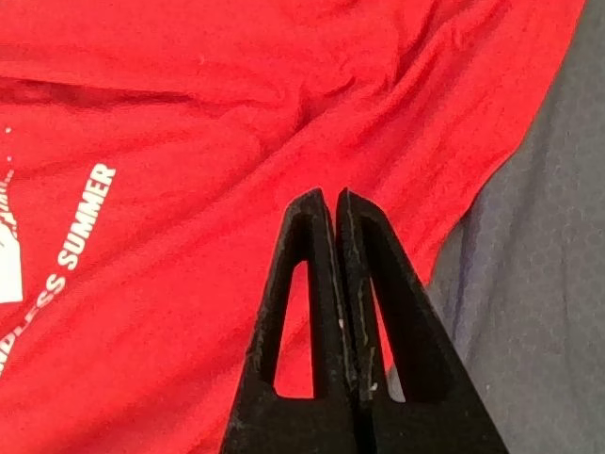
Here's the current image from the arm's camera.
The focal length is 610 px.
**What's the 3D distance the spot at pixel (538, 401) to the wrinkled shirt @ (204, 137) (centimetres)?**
About 21.5 cm.

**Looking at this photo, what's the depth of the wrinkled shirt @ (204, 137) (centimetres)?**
I'd say 30.9 cm.

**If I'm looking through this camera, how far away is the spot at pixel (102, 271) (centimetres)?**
The camera is 30.7 cm from the spot at pixel (102, 271).

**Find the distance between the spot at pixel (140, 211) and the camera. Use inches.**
It's about 12.2 in away.

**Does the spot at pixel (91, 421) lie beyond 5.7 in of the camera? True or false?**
True

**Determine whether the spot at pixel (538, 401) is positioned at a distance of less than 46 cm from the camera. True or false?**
True

